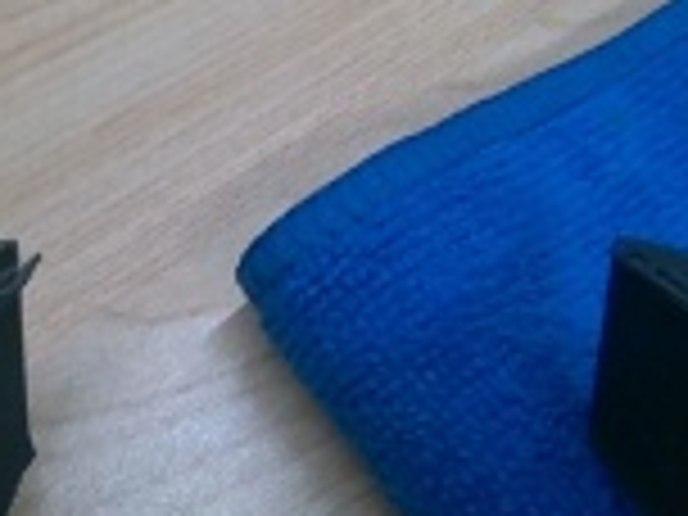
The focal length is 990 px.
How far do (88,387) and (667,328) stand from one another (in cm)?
6.5

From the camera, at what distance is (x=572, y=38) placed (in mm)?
158

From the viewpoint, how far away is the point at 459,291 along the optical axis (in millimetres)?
100

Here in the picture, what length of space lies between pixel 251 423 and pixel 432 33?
6.8cm

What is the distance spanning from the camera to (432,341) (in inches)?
3.83

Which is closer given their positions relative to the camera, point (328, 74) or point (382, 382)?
point (382, 382)

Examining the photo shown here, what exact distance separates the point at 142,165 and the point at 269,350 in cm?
3.1

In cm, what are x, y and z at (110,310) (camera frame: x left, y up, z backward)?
(3.0, -0.7, -12.1)

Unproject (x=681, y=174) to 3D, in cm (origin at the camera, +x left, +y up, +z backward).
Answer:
(-4.0, 1.0, -12.6)

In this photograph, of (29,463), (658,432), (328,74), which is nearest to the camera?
(658,432)

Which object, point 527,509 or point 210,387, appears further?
point 210,387

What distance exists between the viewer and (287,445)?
119 mm

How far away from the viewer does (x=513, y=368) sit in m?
0.10

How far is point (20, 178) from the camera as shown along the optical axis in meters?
0.13

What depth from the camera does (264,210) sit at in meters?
0.13

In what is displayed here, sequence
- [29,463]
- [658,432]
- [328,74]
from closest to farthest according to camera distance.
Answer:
[658,432]
[29,463]
[328,74]

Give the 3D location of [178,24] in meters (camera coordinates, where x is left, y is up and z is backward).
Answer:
(0.025, 0.035, -0.144)

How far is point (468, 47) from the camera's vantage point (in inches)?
6.04

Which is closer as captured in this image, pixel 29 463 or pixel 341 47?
pixel 29 463

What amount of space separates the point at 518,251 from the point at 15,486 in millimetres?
60

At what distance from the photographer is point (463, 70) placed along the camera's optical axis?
15.1 centimetres

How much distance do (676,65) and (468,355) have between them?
0.06 meters

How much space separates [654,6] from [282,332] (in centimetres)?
9.9
